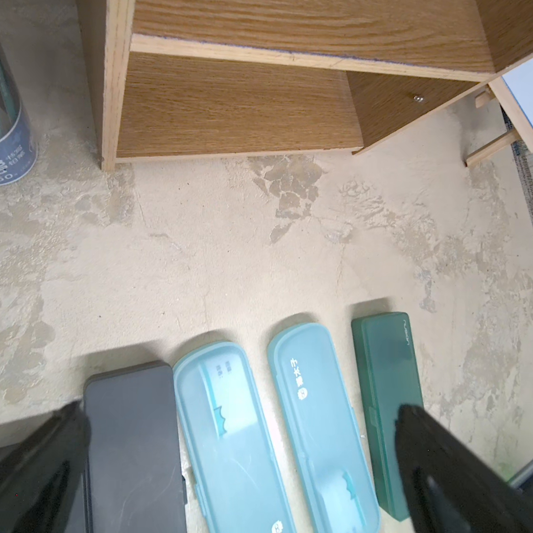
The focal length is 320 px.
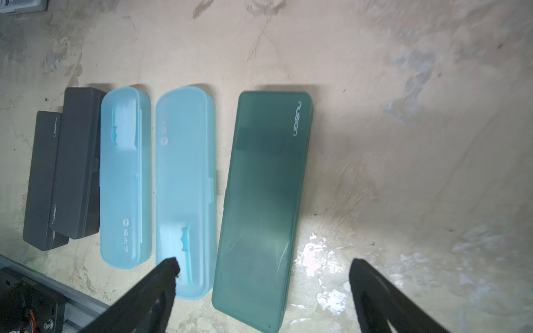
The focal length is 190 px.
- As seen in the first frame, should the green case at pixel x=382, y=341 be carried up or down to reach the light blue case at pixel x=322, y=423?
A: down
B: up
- A
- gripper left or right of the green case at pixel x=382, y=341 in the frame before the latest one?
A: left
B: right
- A
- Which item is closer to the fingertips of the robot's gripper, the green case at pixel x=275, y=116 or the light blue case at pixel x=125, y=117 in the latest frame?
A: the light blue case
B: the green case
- B
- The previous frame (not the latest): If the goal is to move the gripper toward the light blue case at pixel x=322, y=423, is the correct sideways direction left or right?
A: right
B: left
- A
